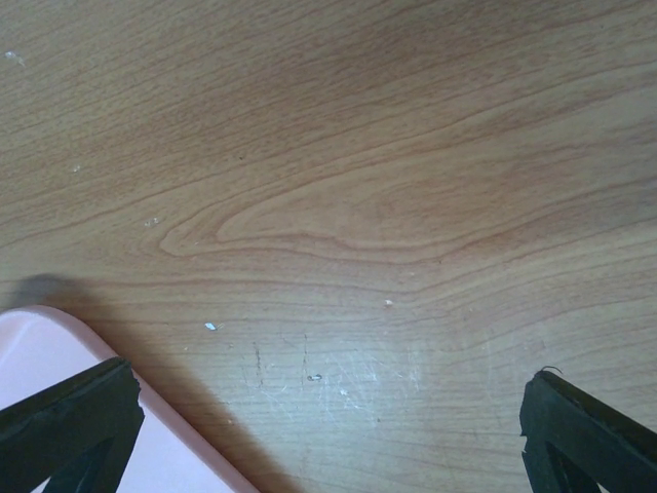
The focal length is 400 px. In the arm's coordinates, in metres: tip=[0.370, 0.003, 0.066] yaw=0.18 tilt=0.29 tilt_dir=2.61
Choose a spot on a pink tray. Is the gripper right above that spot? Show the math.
Pink tray: pixel (48, 346)
Going straight down, the gripper lands at: (368, 301)
Gap right in the picture ≈ -0.149 m
Gap up in the picture ≈ -0.036 m
Picture right, in the arm's axes = (cos(yaw), sin(yaw)) = (cos(0.18), sin(0.18)) = (0.984, 0.179)
Picture up, in the arm's axes = (-sin(yaw), cos(yaw)) = (-0.179, 0.984)
Move = gap right * picture right + gap up * picture up = -0.149 * (0.984, 0.179) + (-0.036) * (-0.179, 0.984) = (-0.140, -0.062) m
New position = tip + move = (0.370, 0.003) + (-0.140, -0.062) = (0.230, -0.059) m
Length of the move = sqrt((-0.140)^2 + (-0.062)^2) = 0.153 m
Lined up (within 0.02 m)? 0.153 >= 0.02, so no
